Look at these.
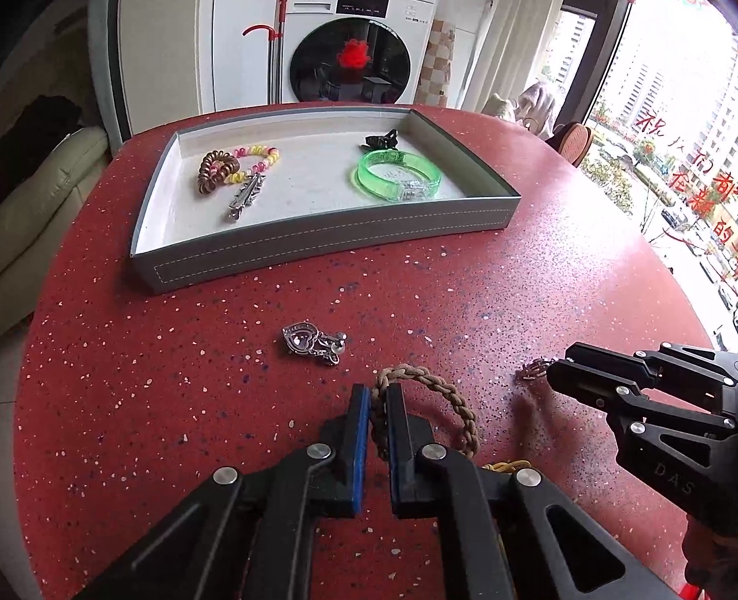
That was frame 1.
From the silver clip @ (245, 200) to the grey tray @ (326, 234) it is 3 inches.
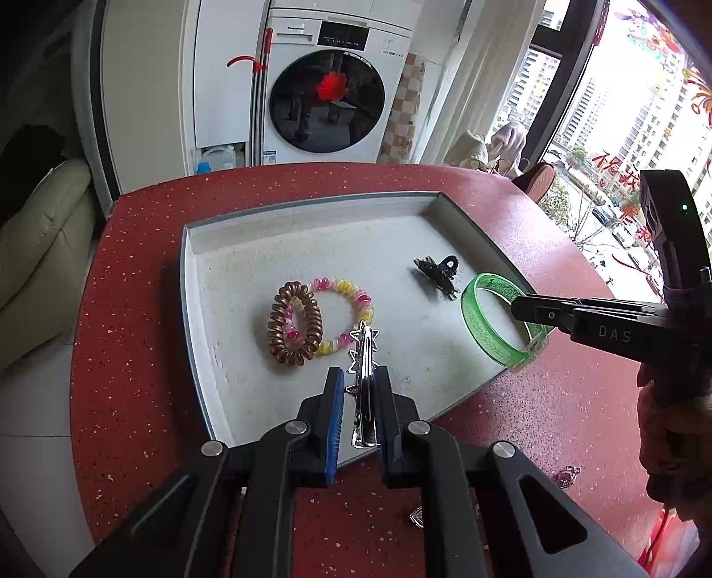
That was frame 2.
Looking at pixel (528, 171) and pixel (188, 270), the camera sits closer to pixel (188, 270).
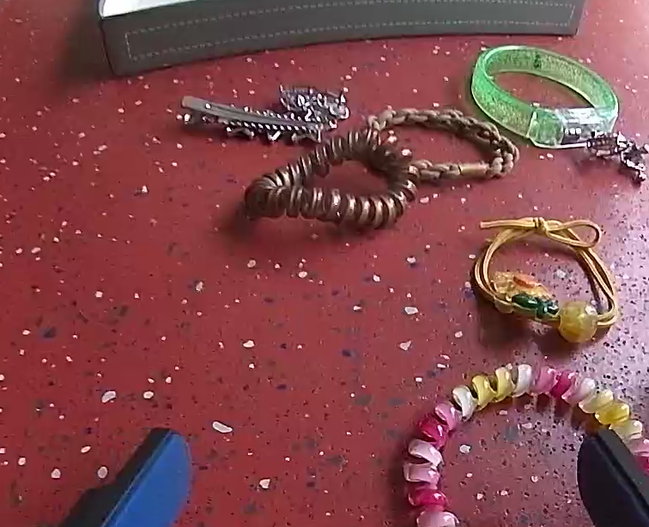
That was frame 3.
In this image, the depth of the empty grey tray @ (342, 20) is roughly 10 inches.
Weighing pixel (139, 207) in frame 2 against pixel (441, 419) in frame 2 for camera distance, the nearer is pixel (441, 419) in frame 2.
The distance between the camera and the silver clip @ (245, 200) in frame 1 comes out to 8 inches.
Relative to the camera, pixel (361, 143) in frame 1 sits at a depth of 12 inches.
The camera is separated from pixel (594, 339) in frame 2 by 4 inches.
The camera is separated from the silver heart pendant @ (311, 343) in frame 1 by 6 inches.
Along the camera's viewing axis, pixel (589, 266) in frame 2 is 15 inches out.
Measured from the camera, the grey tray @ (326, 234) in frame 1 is 7 inches away.
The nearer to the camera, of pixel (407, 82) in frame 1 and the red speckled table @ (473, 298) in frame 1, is the red speckled table @ (473, 298) in frame 1.
